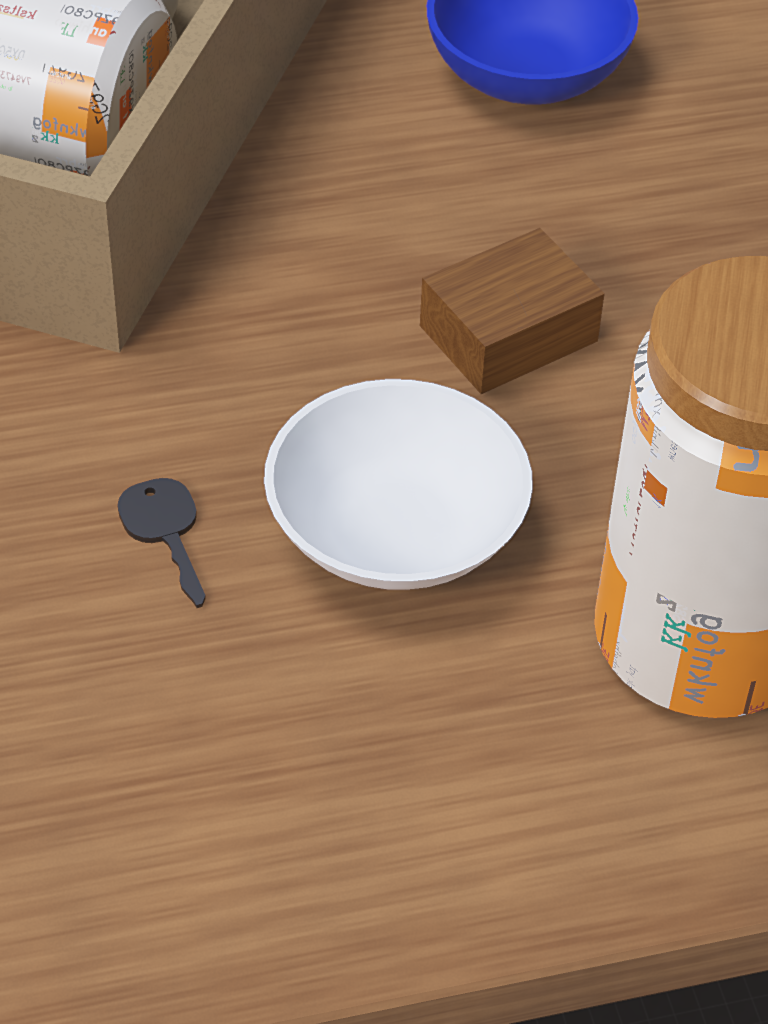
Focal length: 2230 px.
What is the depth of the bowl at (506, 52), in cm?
91.3
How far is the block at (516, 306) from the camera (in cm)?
83.3
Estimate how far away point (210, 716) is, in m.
0.73
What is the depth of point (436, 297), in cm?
82.5
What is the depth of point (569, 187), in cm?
90.2
